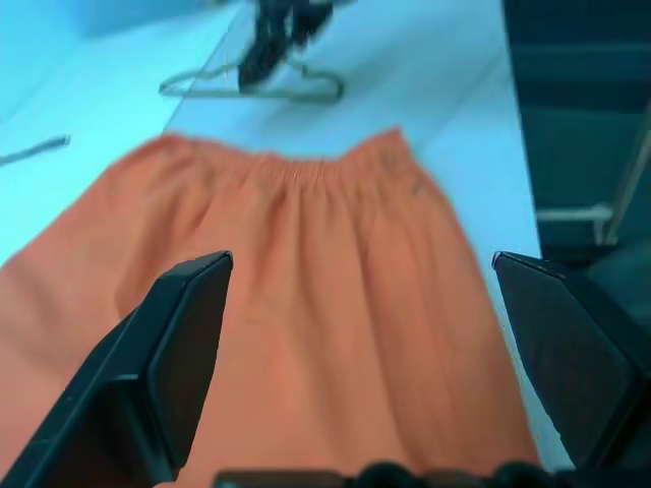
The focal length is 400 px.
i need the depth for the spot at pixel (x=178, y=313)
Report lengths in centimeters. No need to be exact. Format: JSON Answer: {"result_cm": 7}
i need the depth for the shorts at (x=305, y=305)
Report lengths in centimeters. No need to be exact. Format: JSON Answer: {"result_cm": 24}
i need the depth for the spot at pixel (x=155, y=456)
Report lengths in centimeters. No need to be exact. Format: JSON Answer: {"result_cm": 7}
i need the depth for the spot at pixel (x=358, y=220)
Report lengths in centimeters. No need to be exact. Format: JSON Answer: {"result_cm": 27}
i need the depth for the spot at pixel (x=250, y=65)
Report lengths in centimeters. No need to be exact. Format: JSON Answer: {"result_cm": 37}
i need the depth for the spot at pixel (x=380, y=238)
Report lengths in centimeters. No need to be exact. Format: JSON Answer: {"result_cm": 26}
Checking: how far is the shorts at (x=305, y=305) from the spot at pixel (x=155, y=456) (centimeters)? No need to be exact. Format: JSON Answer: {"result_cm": 17}
